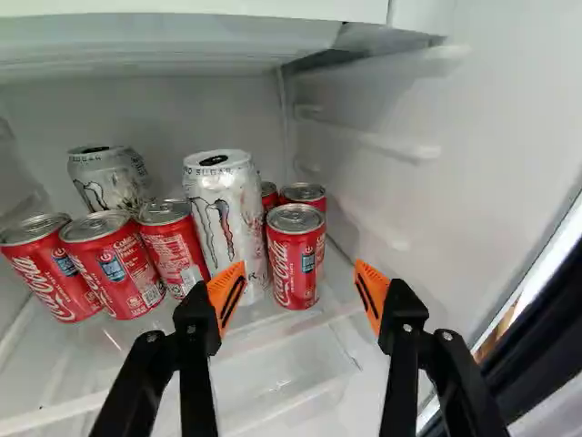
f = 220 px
Point to a tall silver can, then give the depth in centimeters.

(224,213), 18.0 cm

depth from camera for the spot at pixel (517,108)
(Unit: centimeters) Number only.

11.0

